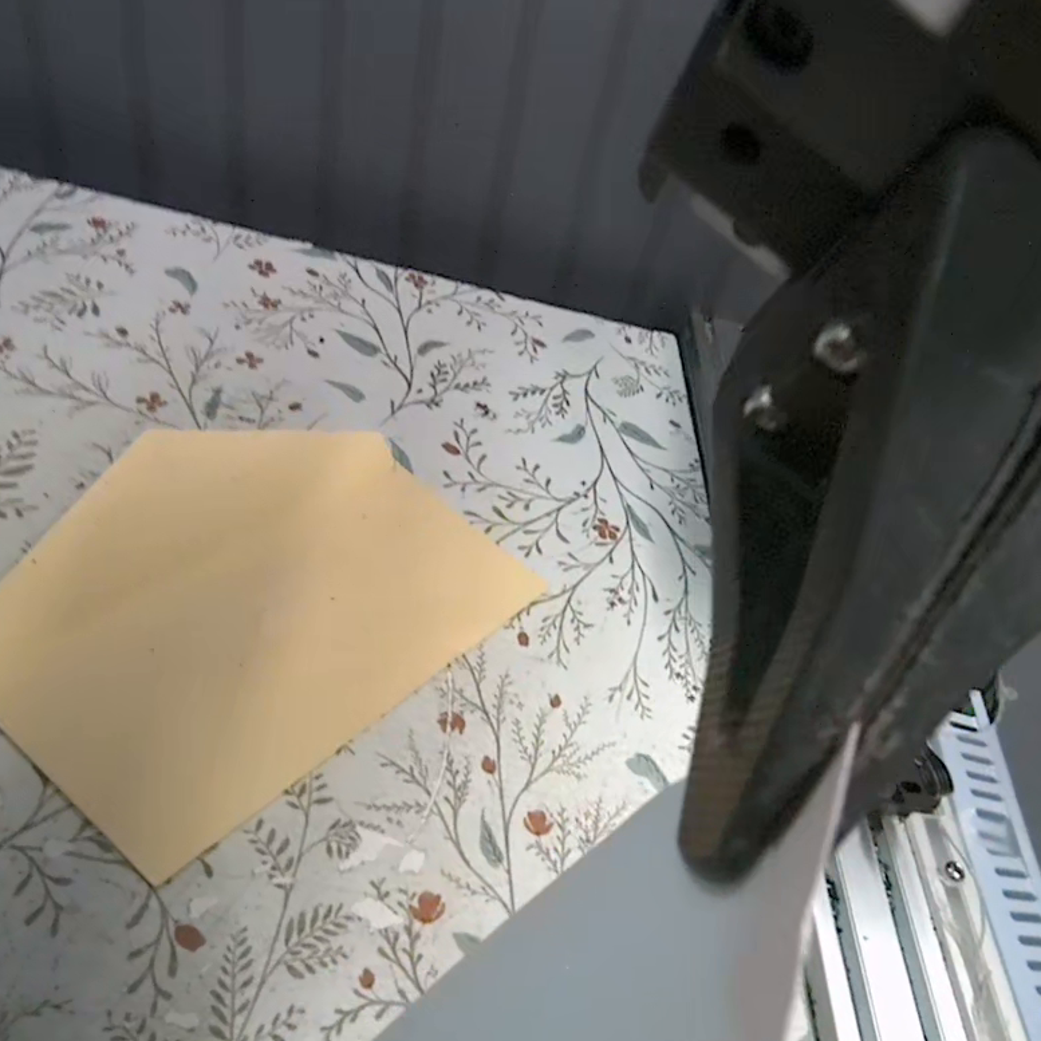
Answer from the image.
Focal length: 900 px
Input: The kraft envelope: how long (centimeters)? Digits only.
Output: 22.1
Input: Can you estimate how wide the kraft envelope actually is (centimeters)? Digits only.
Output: 15.0
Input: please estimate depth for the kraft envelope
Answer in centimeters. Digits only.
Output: 38.7
